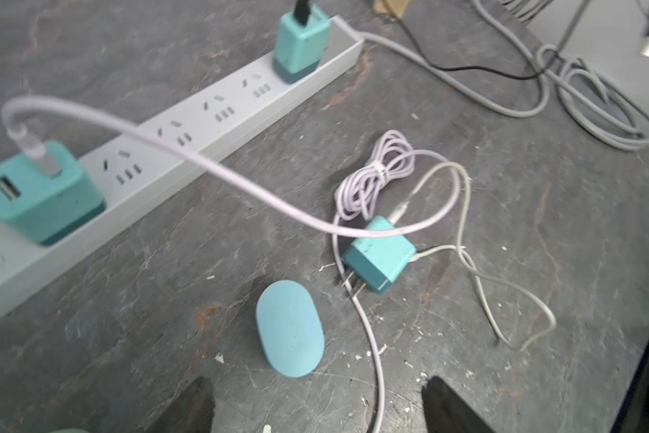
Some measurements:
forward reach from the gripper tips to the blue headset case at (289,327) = 8 cm.
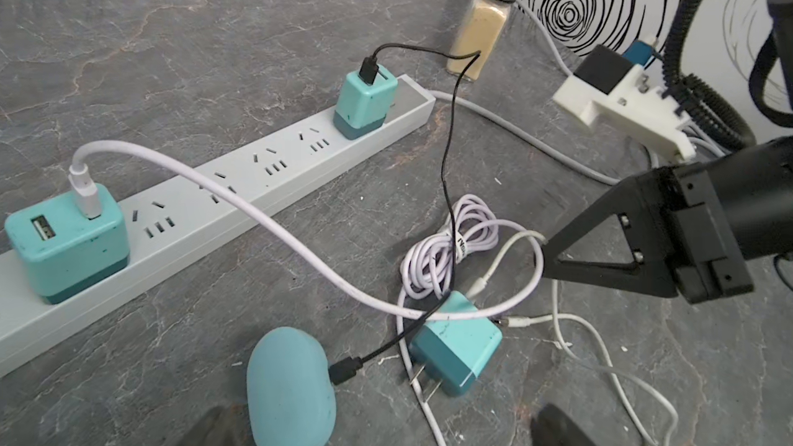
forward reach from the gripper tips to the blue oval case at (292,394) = 8 cm.
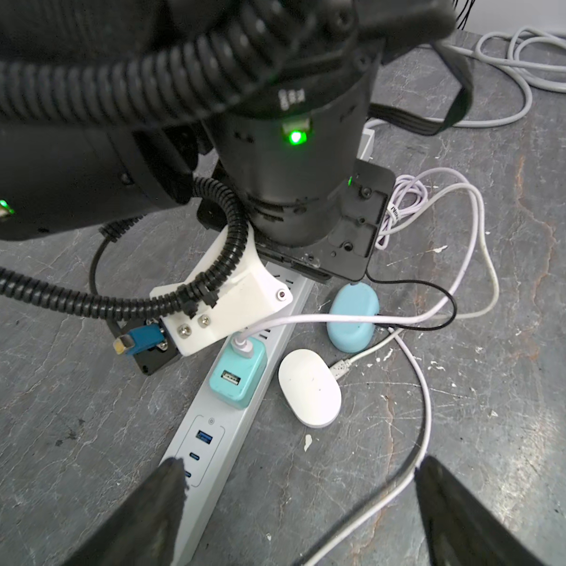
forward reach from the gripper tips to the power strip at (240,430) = 11 cm.
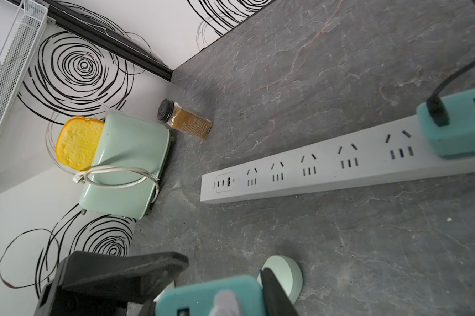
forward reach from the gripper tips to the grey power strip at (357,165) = 13 cm.
